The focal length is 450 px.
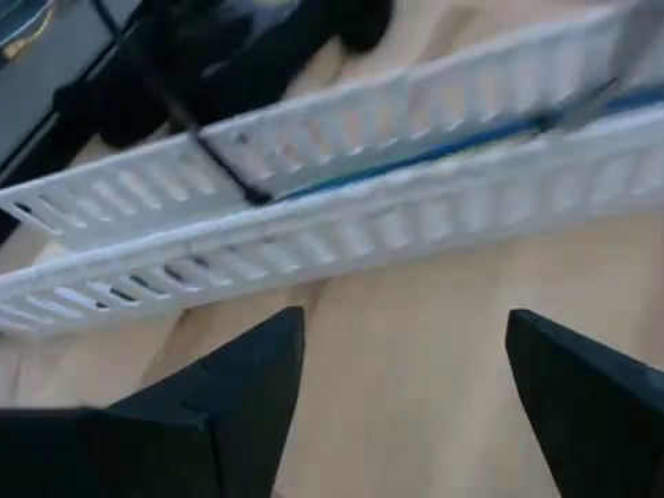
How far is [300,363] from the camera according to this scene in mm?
86

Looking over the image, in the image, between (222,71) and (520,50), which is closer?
(520,50)

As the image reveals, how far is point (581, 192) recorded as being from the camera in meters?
0.152

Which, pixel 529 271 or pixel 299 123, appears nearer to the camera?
pixel 529 271

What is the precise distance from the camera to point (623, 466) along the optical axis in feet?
0.205

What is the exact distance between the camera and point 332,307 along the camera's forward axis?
18.3 cm

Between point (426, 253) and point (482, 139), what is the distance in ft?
0.204

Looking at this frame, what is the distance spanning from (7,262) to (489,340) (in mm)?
270

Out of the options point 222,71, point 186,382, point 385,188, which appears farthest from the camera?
point 222,71

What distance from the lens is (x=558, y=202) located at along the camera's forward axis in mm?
156

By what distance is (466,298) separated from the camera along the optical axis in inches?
6.48

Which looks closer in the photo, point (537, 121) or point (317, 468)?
point (317, 468)

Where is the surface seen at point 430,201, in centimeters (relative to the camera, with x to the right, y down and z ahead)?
(3.4, -1.6, 15.3)

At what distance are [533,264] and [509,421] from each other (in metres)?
0.057

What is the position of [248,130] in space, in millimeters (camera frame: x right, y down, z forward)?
(-36, -51, 198)

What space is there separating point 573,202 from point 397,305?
0.246 ft

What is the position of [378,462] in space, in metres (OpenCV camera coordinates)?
(0.016, 0.072, 0.148)

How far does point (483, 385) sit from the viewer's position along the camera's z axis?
0.148 meters

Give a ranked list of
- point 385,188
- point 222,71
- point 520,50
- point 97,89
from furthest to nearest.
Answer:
point 97,89 → point 222,71 → point 520,50 → point 385,188

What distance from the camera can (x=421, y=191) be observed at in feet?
0.480

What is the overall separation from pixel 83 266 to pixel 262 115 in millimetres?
93

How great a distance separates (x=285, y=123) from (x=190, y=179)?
0.056 meters

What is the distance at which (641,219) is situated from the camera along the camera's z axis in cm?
15.5
